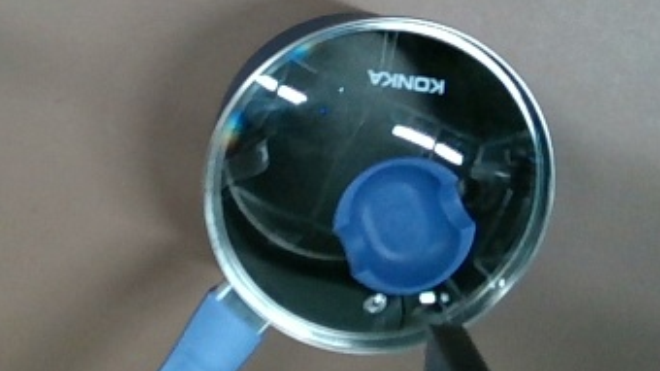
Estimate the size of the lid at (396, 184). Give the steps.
Actual span ≈ 16.7 cm
Edge pixels: (206, 184), (550, 184)
Apparent span = 550 - 206 = 344 px
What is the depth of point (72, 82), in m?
0.431
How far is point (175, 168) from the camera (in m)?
0.444
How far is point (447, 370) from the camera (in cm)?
13.2
